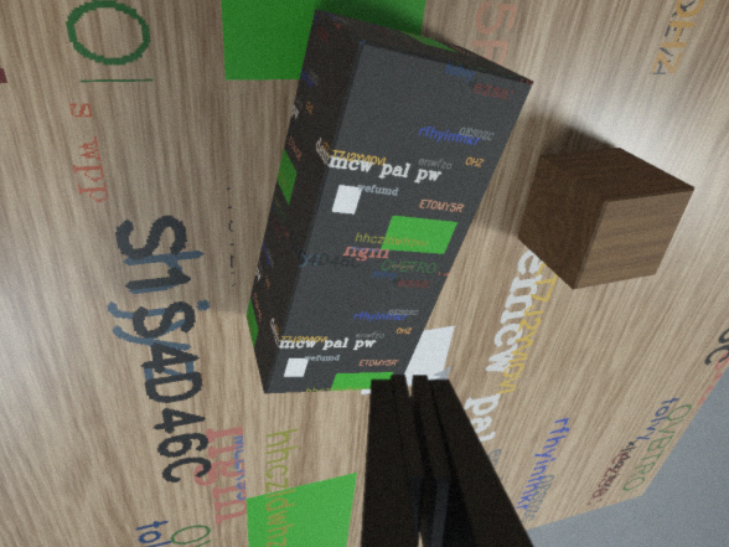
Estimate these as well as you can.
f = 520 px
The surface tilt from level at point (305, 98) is 90 deg.
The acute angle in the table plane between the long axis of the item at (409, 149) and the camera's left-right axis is 72 deg.
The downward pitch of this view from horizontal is 48 deg.
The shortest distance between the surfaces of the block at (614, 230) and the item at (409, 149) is 5 cm.
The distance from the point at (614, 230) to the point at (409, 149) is 9 cm.
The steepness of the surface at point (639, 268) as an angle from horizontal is 0 deg.
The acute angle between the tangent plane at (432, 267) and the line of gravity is 90 deg.
